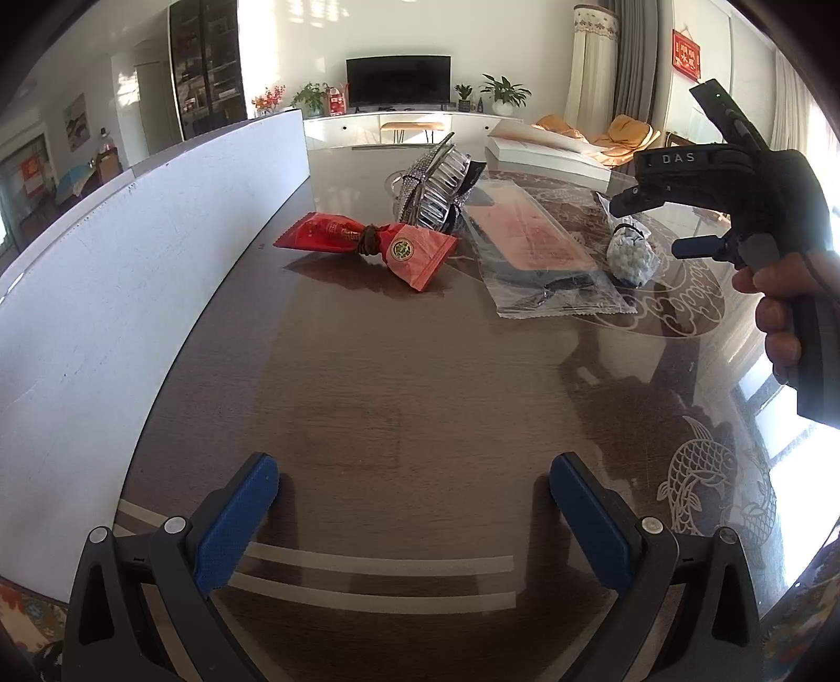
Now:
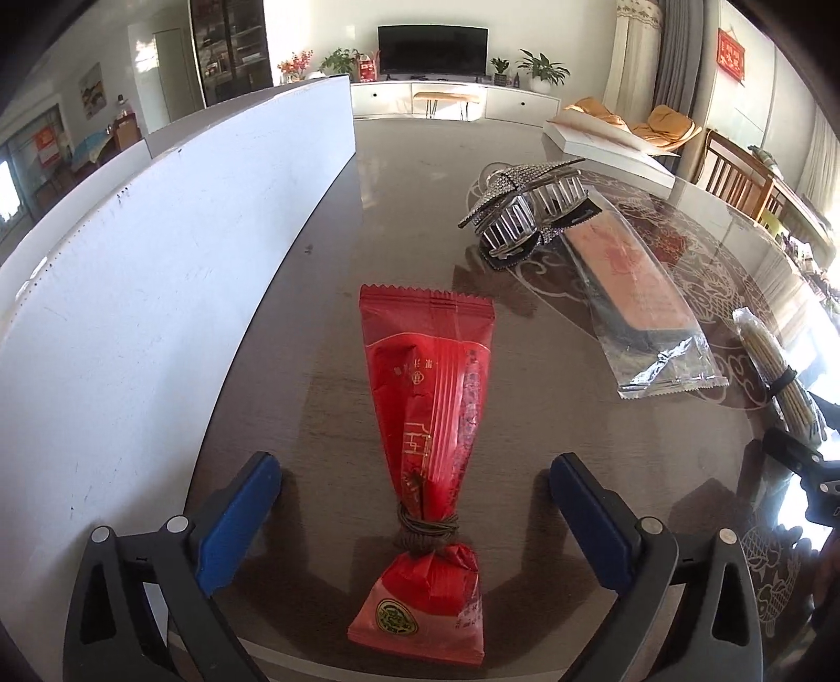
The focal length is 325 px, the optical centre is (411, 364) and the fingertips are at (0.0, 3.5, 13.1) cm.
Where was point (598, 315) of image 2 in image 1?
[486, 263]
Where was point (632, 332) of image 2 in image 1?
[517, 272]
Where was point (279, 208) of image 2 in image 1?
[235, 220]
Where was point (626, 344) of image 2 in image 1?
[510, 282]
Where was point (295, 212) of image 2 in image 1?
[252, 221]
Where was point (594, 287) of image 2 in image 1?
[486, 245]
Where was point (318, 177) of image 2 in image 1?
[273, 193]
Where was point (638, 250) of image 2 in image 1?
[540, 219]
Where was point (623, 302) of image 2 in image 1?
[513, 253]
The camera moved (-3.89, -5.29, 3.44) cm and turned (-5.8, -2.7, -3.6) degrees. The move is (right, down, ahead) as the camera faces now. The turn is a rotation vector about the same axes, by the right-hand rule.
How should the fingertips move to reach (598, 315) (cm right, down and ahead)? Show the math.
In image 1: (486, 263)
Lens distortion: too large to triangulate
Depth ≈ 15.1 cm
Right of the camera ≈ 10.0 cm
Down from the camera ≈ -2.6 cm
From the fingertips = (right, down, depth) − fingertips = (10.0, -2.6, 15.1) − (0.0, 3.5, 13.1) = (10.0, -6.1, 2.0) cm
Between the fingers? no
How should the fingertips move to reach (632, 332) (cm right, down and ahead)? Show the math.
In image 1: (517, 272)
Lens distortion: noticeable, but triangulation still works here
Corrected for the turn = (517, 272) rotated by (5.8, 2.7, 3.6) degrees = (545, 241)
Shift in y = 241 − 332 = -91 px
Pixels from centre = 241 − 364 = -123 px
Depth = (focal length × move down − pixels from centre × move ahead) ÷ shift = (325 × (-5.29) − (-123) × 3.44) ÷ (-91) = (-1719.25 − (-423.12)) ÷ (-91) = -1296.13 ÷ (-91) = 14.2 cm
Right of the camera ≈ 11.7 cm
Down from the camera ≈ -1.7 cm
From the fingertips = (right, down, depth) − fingertips = (11.7, -1.7, 14.2) − (0.0, 3.5, 13.1) = (11.7, -5.2, 1.1) cm
Between the fingers? no
